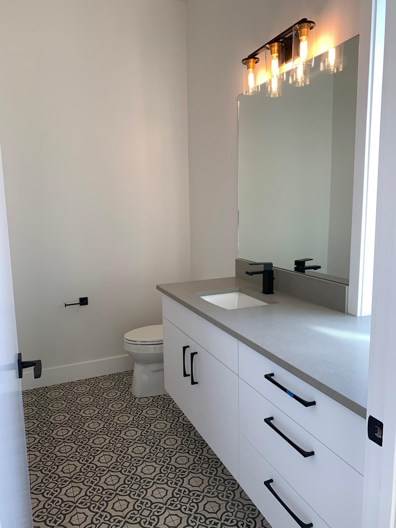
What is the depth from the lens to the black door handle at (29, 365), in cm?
130.3
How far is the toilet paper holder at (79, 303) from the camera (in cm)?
323.3
